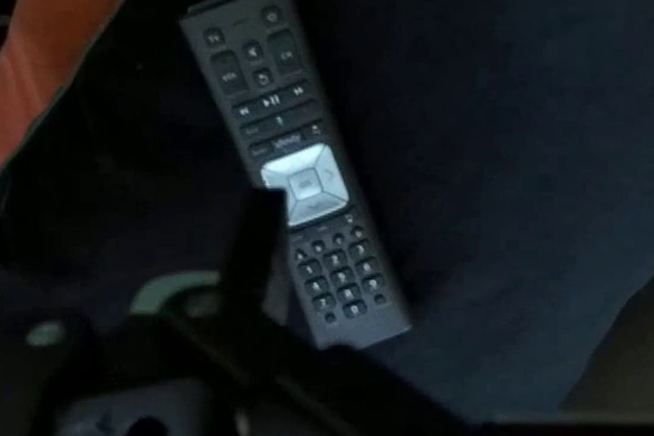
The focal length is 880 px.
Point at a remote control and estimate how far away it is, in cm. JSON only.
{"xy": [244, 31], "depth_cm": 37.8}
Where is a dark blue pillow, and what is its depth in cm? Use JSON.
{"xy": [567, 97], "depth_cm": 44.3}
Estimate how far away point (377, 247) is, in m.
0.42
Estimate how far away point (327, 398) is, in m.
0.09
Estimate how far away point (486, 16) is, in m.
0.41
